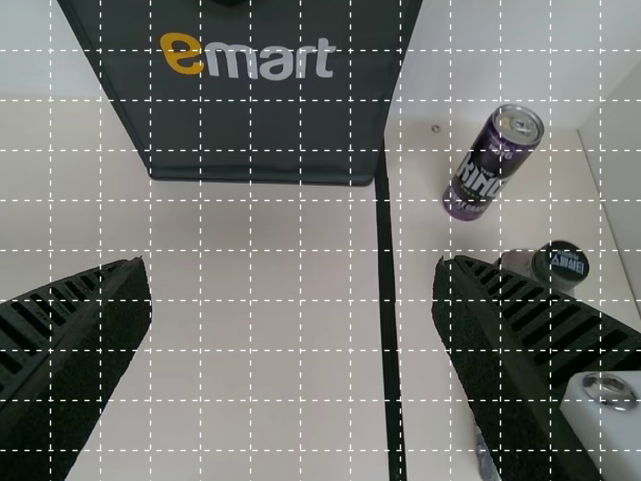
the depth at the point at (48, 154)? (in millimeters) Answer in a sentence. The distance between the lens and the point at (48, 154) is 546 millimeters.
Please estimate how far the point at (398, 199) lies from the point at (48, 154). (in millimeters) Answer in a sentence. In the real scene, the point at (398, 199) and the point at (48, 154) are separated by 468 millimeters, point to point.
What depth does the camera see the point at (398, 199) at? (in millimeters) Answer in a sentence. The camera sees the point at (398, 199) at a depth of 550 millimeters.
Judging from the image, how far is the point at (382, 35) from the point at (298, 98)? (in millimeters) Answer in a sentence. The distance of the point at (382, 35) from the point at (298, 98) is about 100 millimeters.
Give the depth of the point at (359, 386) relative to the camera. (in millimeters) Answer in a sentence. The range from the camera to the point at (359, 386) is 436 millimeters.
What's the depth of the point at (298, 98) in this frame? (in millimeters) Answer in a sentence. Relative to the camera, the point at (298, 98) sits at a depth of 412 millimeters.
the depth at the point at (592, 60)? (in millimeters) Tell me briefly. The point at (592, 60) sits 530 millimeters from the camera.
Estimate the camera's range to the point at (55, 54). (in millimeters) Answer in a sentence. The z-distance from the camera to the point at (55, 54) is 535 millimeters.
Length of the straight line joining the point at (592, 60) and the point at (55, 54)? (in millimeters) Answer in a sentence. The distance separating the point at (592, 60) and the point at (55, 54) is roughly 696 millimeters.
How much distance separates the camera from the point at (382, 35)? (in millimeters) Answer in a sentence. Seen from the camera, the point at (382, 35) lies at a depth of 359 millimeters.
